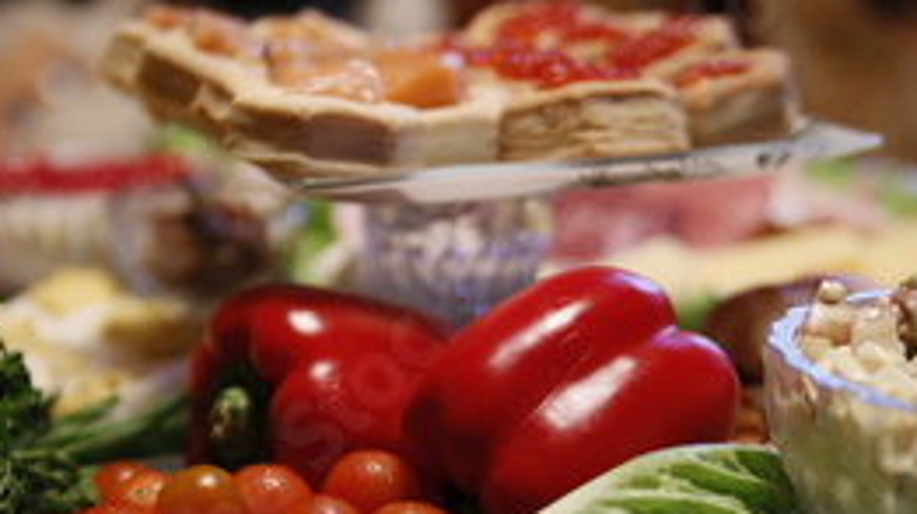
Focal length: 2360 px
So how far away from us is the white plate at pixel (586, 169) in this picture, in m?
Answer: ~0.687 m
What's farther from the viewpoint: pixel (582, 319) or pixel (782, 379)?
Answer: pixel (582, 319)
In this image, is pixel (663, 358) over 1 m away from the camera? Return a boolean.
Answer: false
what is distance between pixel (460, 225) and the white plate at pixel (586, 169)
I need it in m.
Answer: ~0.072 m
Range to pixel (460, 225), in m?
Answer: ~0.751 m
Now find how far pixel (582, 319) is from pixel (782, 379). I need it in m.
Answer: ~0.102 m
